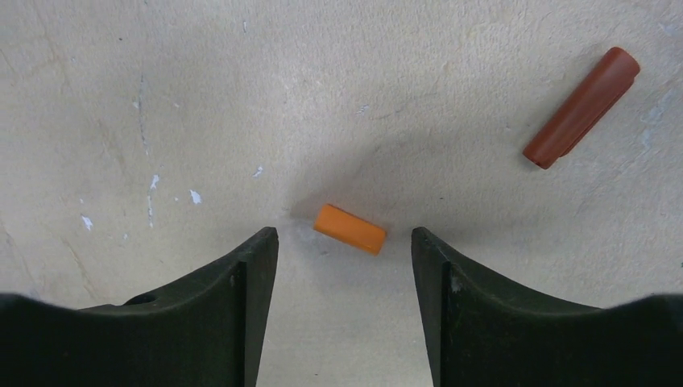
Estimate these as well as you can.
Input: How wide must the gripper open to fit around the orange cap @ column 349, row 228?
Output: ~0.5 inches.
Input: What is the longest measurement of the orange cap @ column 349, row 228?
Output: ~1.2 inches.
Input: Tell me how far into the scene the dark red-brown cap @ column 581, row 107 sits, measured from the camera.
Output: ~4.6 inches.
